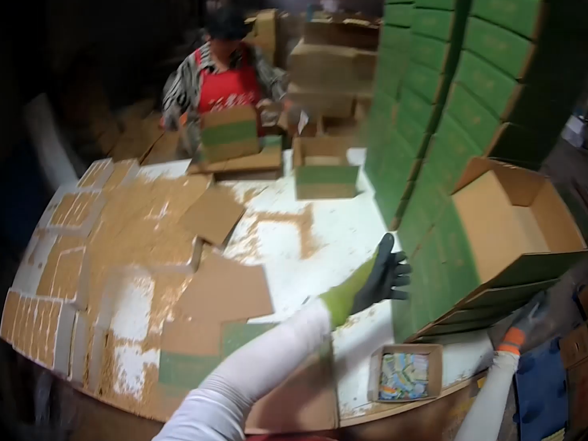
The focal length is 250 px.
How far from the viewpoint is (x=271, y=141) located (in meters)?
1.25

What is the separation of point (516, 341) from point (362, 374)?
424 mm

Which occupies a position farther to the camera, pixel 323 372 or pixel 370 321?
pixel 370 321

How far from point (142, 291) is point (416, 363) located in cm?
92.1

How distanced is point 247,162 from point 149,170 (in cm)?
67.4

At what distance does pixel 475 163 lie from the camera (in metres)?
0.32

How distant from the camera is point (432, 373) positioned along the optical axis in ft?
1.59

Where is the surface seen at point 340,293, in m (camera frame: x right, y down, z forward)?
(0.064, 0.104, 0.337)

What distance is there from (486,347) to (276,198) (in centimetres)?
102.0

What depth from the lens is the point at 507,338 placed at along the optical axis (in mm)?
294

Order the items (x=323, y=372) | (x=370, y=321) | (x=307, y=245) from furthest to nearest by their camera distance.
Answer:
(x=307, y=245) → (x=370, y=321) → (x=323, y=372)

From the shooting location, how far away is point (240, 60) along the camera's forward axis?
0.99 meters

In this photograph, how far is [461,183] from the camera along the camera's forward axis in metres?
0.35

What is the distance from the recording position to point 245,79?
1063 mm

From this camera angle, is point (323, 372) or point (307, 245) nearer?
point (323, 372)

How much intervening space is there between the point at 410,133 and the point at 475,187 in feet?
1.36

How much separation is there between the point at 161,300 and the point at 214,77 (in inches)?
39.27

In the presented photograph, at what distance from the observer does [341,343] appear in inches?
25.36

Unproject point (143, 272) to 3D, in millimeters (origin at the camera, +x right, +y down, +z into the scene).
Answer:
(-565, 197, 775)

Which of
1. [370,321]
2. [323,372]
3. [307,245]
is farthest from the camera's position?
[307,245]

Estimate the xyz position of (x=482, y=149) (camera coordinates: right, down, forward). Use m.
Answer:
(0.384, -0.144, 0.381)

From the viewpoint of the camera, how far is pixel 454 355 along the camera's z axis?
562mm
